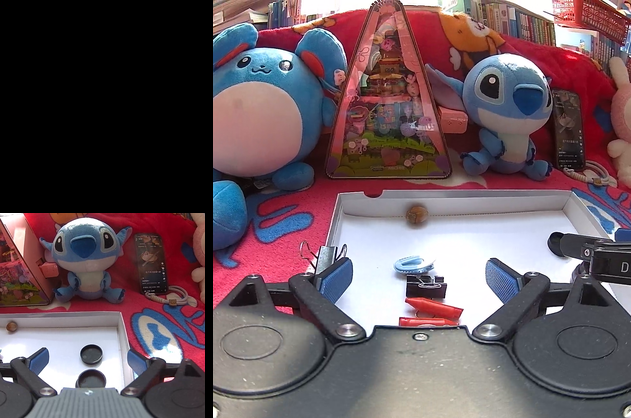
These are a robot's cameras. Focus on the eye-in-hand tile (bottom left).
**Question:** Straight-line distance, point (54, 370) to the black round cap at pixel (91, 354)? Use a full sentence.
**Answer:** As the crow flies, point (54, 370) to the black round cap at pixel (91, 354) is 0.061 m.

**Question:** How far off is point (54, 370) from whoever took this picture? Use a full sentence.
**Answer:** The depth of point (54, 370) is 0.191 m.

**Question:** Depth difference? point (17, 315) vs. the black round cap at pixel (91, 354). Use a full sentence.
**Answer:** Along the viewing axis, point (17, 315) lies beyond the black round cap at pixel (91, 354) by 0.032 m.

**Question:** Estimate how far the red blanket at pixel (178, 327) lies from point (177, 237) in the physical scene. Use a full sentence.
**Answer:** Measured point to point, point (177, 237) and the red blanket at pixel (178, 327) are 0.263 m apart.

